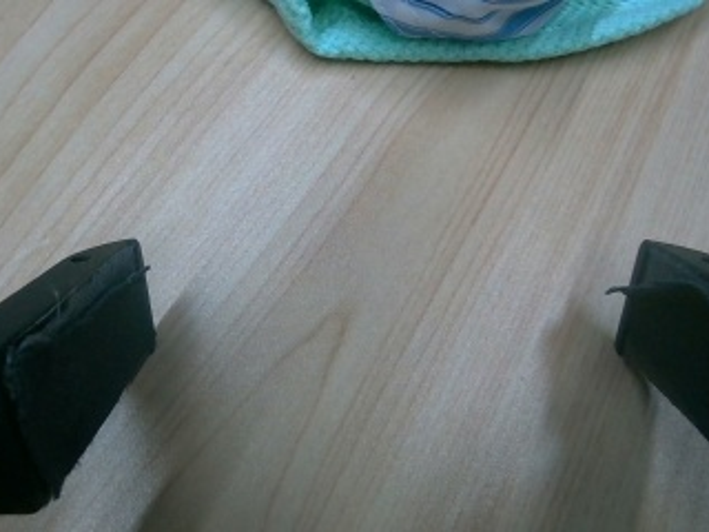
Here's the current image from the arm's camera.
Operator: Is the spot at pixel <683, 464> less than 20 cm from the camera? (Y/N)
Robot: Y
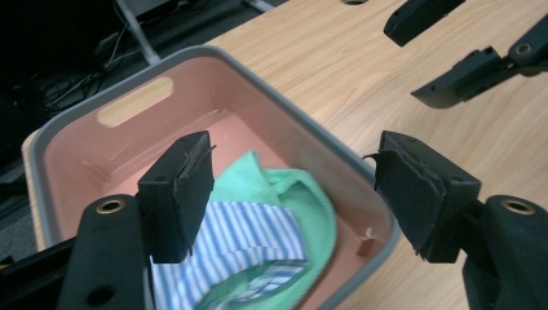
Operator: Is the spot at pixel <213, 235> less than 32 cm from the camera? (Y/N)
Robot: Y
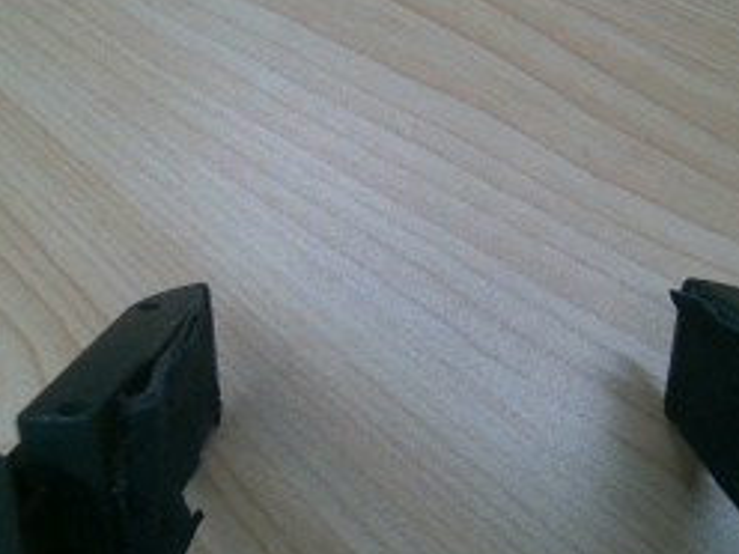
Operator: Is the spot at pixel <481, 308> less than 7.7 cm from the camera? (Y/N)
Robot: N
